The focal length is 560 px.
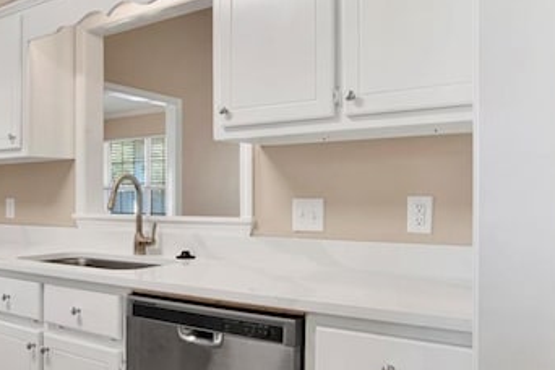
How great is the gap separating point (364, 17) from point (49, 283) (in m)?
1.44

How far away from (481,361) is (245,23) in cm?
132

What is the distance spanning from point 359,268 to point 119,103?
1.94 meters

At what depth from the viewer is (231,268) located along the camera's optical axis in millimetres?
2067

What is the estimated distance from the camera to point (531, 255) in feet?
3.75

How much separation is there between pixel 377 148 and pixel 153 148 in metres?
1.76

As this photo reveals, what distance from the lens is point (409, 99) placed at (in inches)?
67.1

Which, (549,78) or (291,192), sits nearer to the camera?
(549,78)

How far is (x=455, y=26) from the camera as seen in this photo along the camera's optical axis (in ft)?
5.40

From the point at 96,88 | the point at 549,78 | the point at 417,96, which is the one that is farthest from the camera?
the point at 96,88

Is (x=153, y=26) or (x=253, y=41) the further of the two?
(x=153, y=26)

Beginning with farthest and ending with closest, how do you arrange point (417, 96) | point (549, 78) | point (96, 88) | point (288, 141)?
point (96, 88), point (288, 141), point (417, 96), point (549, 78)

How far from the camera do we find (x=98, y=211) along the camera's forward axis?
2903 millimetres

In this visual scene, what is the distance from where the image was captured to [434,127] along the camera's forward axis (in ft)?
5.85

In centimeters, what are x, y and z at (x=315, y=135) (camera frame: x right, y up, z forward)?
(12, 16, 194)

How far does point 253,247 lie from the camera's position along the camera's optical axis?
225 cm

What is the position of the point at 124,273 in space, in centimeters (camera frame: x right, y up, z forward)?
(-53, -31, 187)

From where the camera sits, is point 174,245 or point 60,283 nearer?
point 60,283

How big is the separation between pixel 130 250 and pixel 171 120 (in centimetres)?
96

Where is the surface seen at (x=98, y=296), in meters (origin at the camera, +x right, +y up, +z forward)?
(-0.62, -0.39, 1.86)

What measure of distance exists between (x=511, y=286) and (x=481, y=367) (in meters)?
0.17

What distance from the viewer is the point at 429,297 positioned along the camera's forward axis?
1526 millimetres

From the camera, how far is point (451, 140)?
1.91m
